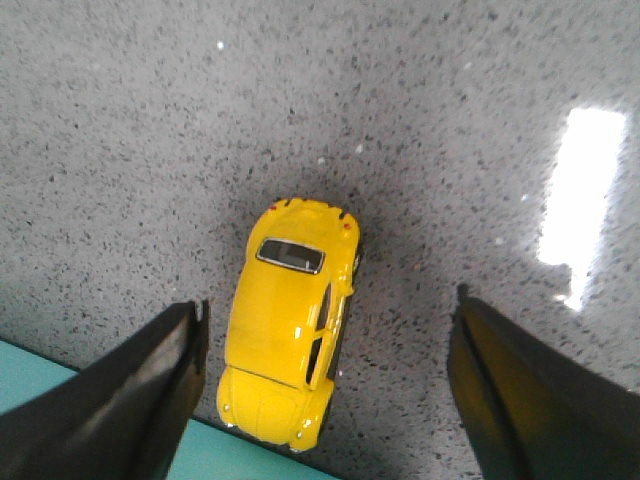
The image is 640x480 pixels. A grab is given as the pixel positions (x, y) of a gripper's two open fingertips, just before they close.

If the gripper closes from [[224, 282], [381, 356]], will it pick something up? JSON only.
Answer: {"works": true}

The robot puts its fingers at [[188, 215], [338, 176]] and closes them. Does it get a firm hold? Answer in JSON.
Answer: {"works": false, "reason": "slips"}

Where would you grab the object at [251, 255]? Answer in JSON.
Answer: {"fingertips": [[221, 338], [374, 302]]}

